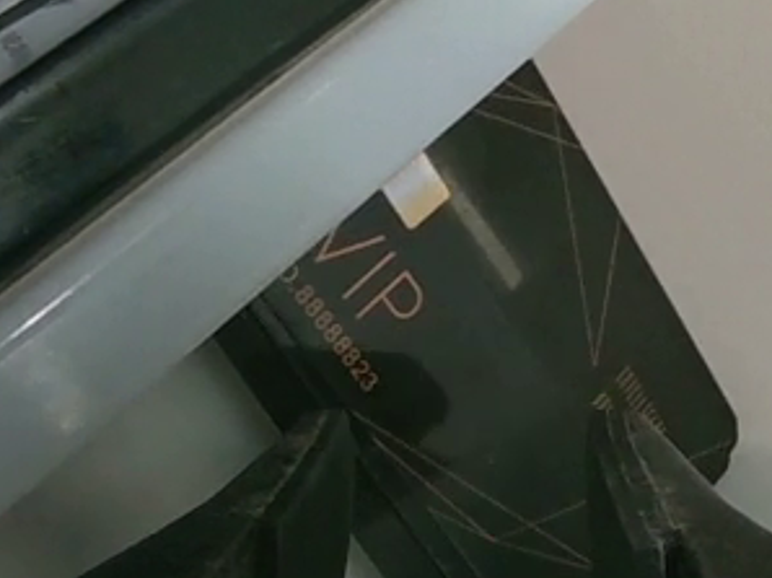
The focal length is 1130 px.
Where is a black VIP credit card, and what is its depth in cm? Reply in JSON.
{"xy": [472, 322], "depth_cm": 16.5}
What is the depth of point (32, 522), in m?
0.146
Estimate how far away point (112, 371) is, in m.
0.074
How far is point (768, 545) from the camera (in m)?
0.097
